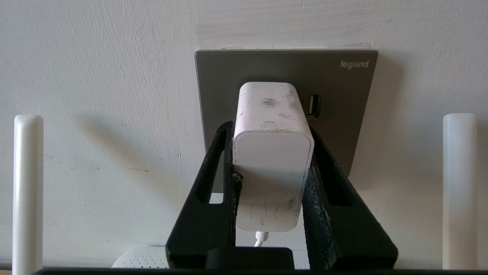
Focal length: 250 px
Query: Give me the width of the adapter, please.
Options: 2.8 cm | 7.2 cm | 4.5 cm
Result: 2.8 cm
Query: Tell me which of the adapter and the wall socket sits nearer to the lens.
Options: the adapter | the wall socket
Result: the adapter
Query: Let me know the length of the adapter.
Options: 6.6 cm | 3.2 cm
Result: 6.6 cm
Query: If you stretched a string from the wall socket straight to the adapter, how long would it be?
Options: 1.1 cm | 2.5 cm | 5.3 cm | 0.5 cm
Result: 5.3 cm
